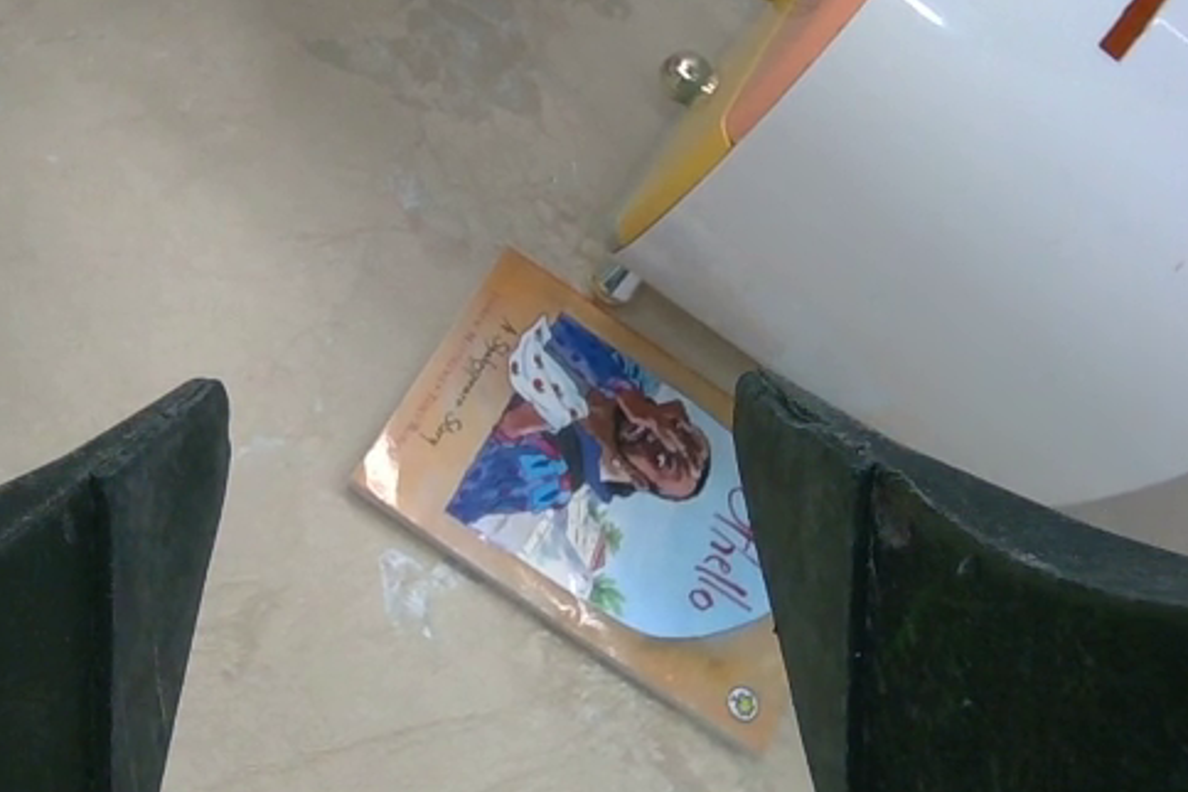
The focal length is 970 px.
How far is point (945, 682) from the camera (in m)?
0.081
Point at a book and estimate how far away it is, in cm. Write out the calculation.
Position in the image: (552, 451)
Edge pixels: (550, 624), (710, 384)
Apparent size = sqrt((710 - 550)**2 + (624 - 384)**2) = 288 px
Real size ~ 12.9 cm
Distance from the camera = focal length * real size / apparent size = 970 * 12.9 / 288 = 43.4 cm
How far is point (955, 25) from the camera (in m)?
0.241
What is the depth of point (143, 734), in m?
0.113
